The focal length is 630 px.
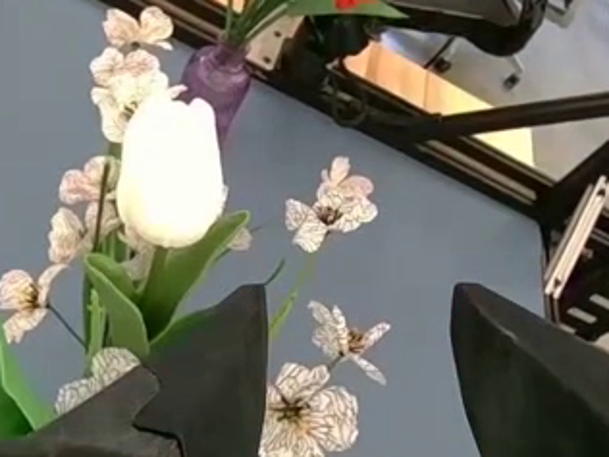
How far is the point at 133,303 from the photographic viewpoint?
22.8cm

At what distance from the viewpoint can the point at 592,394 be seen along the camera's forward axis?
0.07 m

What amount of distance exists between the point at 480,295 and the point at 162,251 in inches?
5.58

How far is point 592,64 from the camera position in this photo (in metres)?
3.32

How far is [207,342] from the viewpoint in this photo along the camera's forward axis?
0.08 m

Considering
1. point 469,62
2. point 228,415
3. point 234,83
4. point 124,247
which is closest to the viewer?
point 228,415

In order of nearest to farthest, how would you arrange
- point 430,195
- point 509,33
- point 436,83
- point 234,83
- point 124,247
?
point 124,247 → point 234,83 → point 509,33 → point 430,195 → point 436,83

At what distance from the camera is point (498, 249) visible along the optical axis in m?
0.75

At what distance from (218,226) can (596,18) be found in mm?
4145

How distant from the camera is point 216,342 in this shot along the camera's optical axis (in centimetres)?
8.2

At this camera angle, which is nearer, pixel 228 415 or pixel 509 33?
pixel 228 415

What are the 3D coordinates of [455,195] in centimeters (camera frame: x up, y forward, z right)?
(4.1, 77.2, 18.7)

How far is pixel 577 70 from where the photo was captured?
10.519ft

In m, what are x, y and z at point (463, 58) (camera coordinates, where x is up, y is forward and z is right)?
(0.755, 2.752, 0.706)

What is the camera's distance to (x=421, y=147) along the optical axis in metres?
0.76

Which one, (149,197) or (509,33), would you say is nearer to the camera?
(149,197)

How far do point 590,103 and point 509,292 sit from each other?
22.8cm

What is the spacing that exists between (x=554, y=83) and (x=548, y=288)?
2.56 m

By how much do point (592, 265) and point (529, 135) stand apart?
20.6cm

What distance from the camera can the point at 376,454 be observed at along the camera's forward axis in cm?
53.0

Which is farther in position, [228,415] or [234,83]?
[234,83]

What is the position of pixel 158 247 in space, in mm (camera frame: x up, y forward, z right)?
(-7, 219, -51)
